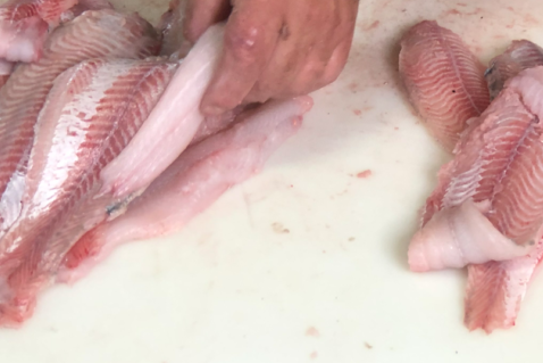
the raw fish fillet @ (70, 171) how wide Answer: 5.6 cm
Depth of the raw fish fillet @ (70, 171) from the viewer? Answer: 59.2 cm
